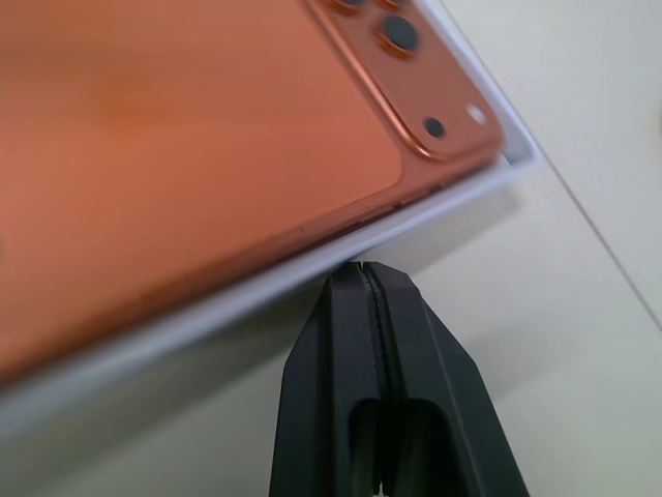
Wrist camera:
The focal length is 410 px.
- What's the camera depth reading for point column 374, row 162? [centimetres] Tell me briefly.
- Point column 374, row 162 sits about 10.0 cm away.
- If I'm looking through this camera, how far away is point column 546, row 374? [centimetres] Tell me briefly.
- Depth: 12.0 cm.
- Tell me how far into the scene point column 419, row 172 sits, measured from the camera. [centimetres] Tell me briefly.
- Around 10.5 cm.
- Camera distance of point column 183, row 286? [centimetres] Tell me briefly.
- That's 7.2 cm.
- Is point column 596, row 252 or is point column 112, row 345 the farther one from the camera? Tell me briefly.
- Point column 596, row 252 is the more distant one.
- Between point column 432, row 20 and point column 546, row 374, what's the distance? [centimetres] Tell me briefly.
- Approximately 12.0 cm.
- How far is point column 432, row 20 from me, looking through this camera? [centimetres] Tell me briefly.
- 13.8 cm.
